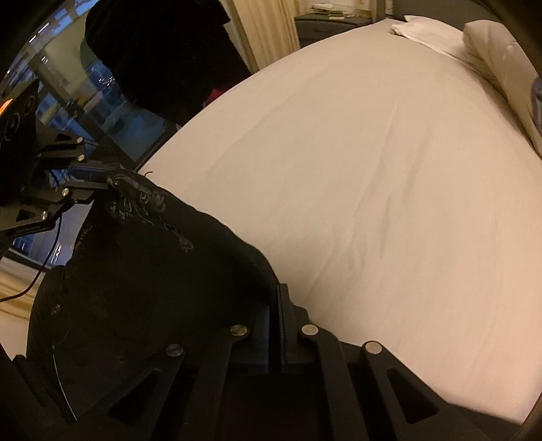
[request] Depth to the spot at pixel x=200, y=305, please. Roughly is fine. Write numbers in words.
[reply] one hundred forty-six millimetres
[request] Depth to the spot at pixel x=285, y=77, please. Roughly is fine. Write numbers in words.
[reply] three hundred eighteen millimetres
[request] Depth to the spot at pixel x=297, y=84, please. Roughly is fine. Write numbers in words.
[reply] two hundred ninety-eight millimetres
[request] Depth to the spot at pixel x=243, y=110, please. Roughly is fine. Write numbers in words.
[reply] two hundred ninety-three millimetres
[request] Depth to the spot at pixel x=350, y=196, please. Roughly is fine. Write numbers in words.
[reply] one hundred ninety-five millimetres
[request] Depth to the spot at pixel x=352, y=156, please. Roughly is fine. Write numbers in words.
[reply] two hundred thirteen millimetres
